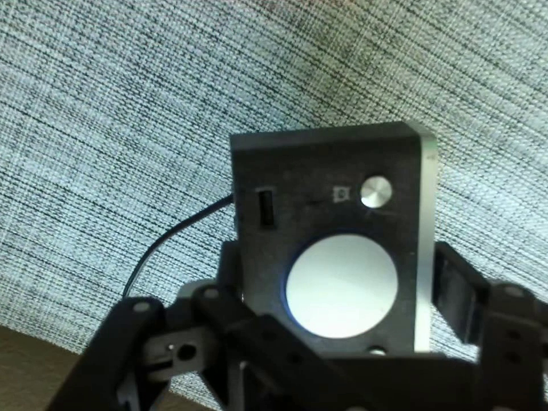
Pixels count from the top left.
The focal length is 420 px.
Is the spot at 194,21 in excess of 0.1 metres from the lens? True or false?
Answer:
True.
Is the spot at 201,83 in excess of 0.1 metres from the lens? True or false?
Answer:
True.
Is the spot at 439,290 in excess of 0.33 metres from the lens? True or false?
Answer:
False.
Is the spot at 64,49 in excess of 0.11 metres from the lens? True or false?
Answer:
True.
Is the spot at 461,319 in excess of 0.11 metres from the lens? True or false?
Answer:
True.
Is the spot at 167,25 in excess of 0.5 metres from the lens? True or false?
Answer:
False.
